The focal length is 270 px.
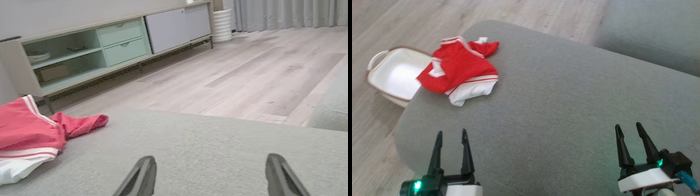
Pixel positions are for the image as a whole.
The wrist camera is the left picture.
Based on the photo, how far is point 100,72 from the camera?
85.17 inches

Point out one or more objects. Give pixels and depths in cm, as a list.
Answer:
- garment (3, 141): 40.3 cm

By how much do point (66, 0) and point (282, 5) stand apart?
2517 mm

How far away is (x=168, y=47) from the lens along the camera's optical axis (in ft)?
8.572

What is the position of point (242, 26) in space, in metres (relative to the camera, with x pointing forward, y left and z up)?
(3.927, -0.976, 0.994)

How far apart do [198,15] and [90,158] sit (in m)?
2.700

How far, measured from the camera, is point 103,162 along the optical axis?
0.380 meters

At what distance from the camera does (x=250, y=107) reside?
1.402 metres

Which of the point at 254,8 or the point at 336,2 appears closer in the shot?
the point at 336,2

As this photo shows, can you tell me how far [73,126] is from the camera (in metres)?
0.518

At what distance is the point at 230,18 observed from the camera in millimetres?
3329

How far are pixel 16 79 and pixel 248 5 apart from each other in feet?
9.698

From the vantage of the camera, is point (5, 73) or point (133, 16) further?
point (133, 16)

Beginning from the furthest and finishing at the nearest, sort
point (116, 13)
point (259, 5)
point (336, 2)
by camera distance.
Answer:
point (259, 5) > point (336, 2) > point (116, 13)

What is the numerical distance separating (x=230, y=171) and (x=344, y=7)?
11.447ft

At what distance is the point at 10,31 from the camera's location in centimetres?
208.2

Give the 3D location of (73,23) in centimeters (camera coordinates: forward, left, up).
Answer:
(239.1, 79.2, 57.8)

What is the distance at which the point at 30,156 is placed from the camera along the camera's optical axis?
40.2cm
